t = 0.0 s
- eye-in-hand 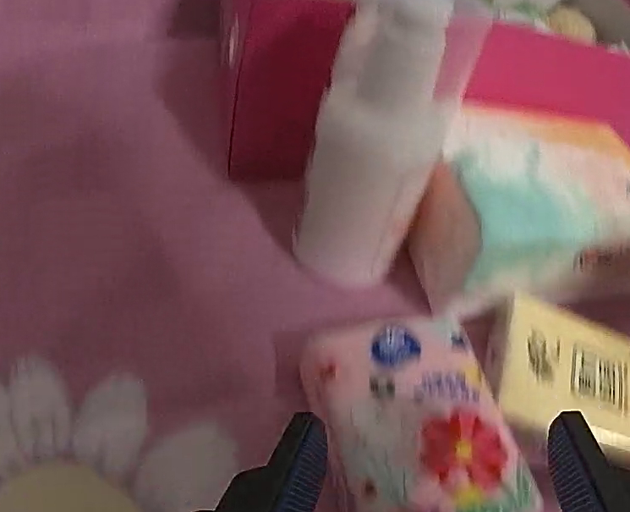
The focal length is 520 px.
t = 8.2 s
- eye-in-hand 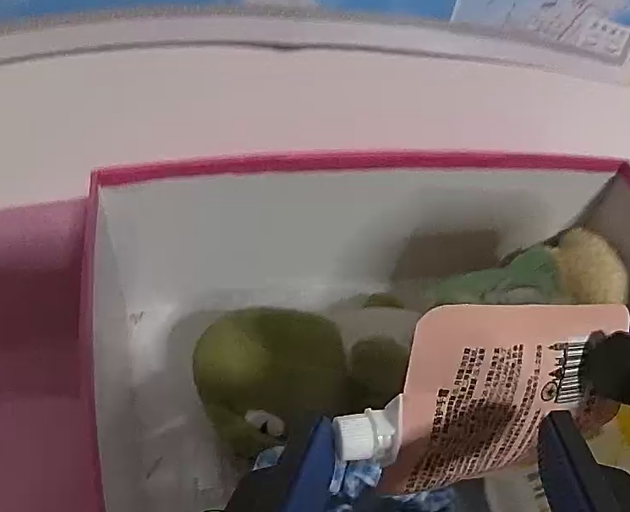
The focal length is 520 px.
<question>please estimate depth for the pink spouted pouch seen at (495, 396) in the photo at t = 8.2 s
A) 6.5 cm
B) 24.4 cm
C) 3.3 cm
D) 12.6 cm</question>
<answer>D</answer>
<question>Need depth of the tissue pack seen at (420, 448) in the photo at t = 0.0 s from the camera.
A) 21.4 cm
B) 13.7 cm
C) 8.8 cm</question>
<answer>B</answer>
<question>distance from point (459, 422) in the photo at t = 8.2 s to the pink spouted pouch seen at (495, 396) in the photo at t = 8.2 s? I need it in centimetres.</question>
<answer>1.2 cm</answer>
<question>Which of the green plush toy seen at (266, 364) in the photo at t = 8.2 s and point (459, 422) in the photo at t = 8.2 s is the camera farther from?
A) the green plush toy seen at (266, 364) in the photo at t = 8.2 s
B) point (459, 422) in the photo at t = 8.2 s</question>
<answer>A</answer>
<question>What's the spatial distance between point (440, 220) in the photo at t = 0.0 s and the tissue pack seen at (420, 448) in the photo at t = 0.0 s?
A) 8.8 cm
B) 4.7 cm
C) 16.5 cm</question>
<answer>A</answer>
